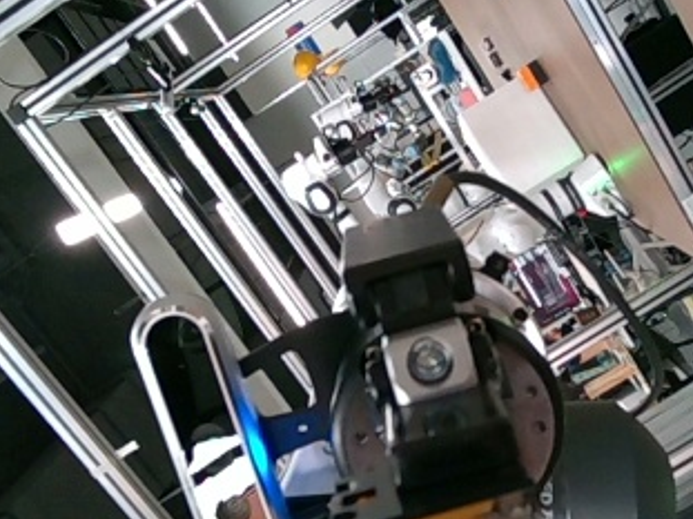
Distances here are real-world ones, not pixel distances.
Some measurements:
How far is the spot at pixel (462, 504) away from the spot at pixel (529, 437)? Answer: approx 8.5 centimetres
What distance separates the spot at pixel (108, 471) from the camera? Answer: Around 149.9 centimetres.
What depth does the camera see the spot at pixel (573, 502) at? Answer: Close to 39.4 centimetres.
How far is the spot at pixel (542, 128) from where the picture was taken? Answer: 293.6 centimetres or so.
